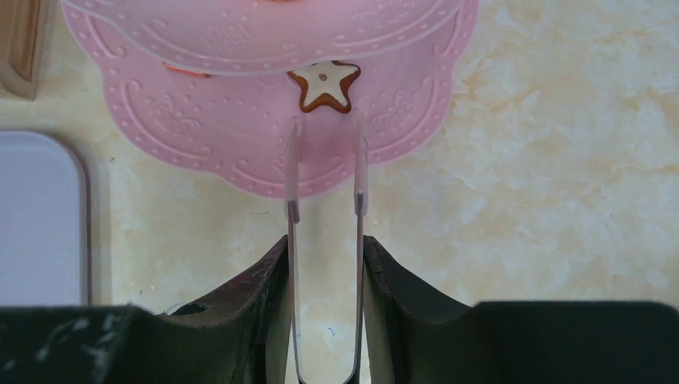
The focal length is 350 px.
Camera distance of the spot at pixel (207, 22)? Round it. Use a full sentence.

The spot at pixel (207, 22) has a depth from the camera of 13 cm.

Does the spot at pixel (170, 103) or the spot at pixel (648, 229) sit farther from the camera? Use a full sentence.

Comparing the spot at pixel (648, 229) and the spot at pixel (170, 103), the more distant object is the spot at pixel (648, 229).

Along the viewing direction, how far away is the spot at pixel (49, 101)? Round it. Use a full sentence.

The spot at pixel (49, 101) appears at a camera distance of 23 cm.

